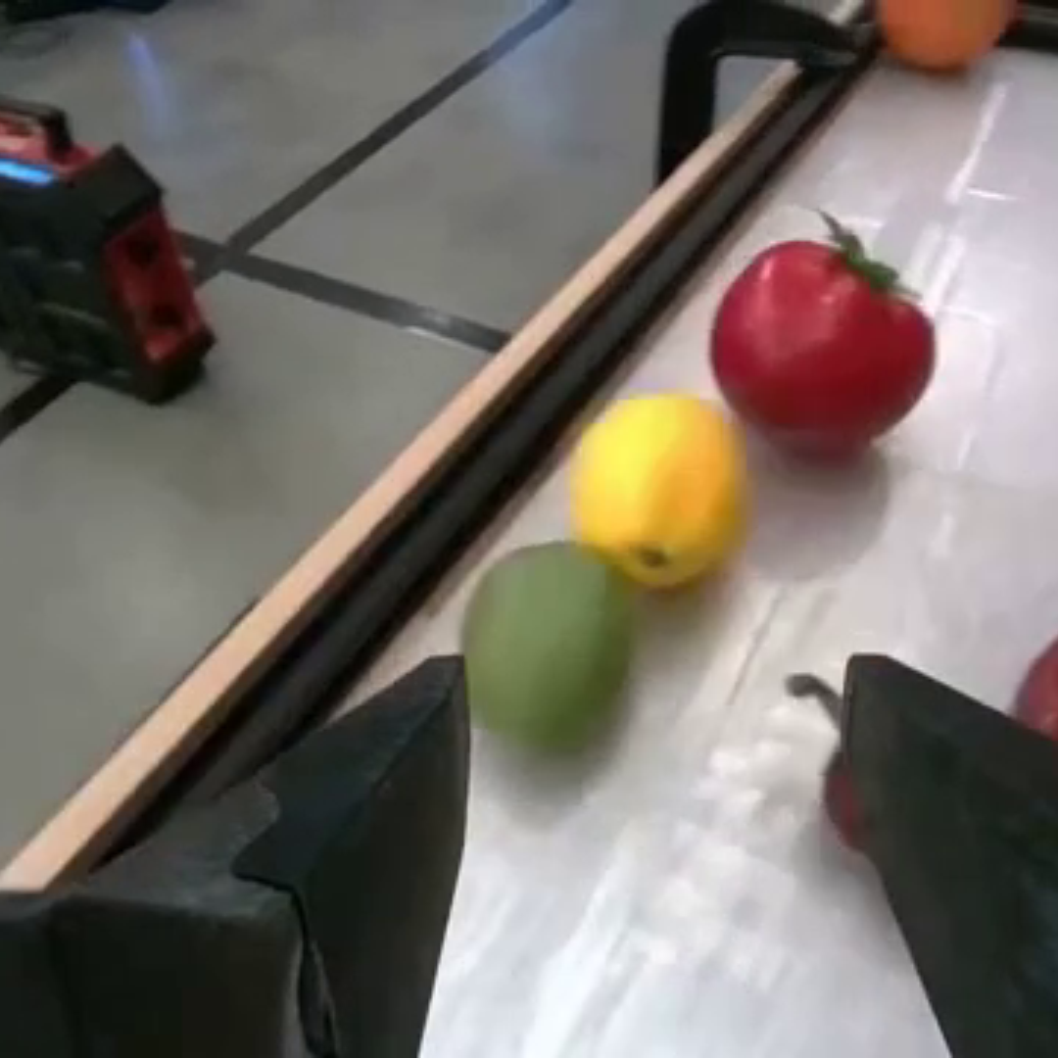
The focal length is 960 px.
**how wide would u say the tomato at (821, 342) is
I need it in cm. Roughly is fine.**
Width-wise, the tomato at (821, 342) comes in at 7 centimetres.

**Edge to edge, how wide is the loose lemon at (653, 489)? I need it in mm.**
The loose lemon at (653, 489) measures 52 millimetres across.

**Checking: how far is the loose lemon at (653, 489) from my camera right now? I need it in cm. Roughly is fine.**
The camera is separated from the loose lemon at (653, 489) by 26 centimetres.

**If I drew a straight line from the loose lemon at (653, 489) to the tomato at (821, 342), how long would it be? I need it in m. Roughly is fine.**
Straight-line distance, the loose lemon at (653, 489) to the tomato at (821, 342): 0.07 metres.

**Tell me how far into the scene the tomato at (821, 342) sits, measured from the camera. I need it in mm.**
The tomato at (821, 342) lies at roughly 280 millimetres from the camera.

